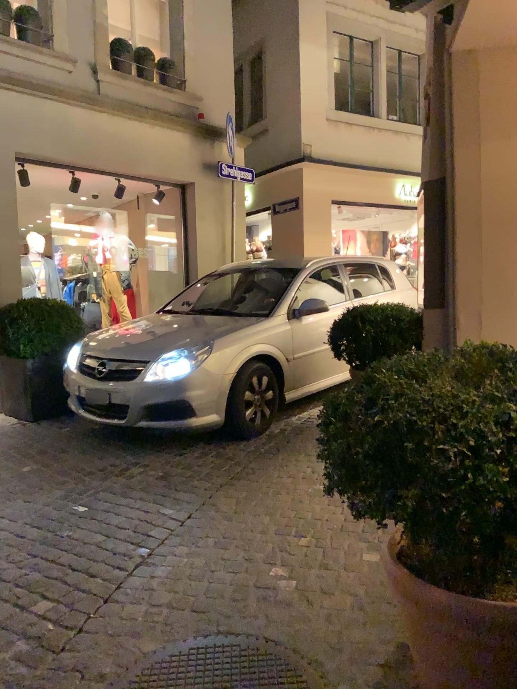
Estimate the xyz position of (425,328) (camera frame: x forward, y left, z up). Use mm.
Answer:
(4492, -1322, 67)

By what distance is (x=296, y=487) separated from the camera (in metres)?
3.44

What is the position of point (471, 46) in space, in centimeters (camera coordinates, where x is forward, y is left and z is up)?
(412, -154, 210)

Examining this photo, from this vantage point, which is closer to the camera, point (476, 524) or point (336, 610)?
point (476, 524)

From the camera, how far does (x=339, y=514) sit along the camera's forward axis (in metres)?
3.03

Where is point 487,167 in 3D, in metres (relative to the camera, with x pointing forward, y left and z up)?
(4.08, -1.64, 1.22)

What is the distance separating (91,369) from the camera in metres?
4.55

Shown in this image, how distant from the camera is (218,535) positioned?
9.34 ft

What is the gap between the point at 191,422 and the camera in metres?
4.20

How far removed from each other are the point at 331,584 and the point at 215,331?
253 centimetres

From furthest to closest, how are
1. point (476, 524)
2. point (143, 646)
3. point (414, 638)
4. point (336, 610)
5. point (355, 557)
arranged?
point (355, 557) → point (336, 610) → point (143, 646) → point (414, 638) → point (476, 524)

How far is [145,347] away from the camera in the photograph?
443 centimetres

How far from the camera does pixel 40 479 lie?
12.2 feet

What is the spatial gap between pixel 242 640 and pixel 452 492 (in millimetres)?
1129

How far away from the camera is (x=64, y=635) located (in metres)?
2.08

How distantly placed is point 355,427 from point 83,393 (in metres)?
3.44

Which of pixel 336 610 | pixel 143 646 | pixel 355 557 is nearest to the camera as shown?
pixel 143 646

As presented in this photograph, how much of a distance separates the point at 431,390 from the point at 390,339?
9.78 ft

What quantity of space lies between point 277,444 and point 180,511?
131 cm

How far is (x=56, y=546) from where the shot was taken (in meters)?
2.77

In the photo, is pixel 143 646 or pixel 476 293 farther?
pixel 476 293

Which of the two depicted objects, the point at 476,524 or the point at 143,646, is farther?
the point at 143,646

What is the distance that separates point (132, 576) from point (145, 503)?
2.64 ft
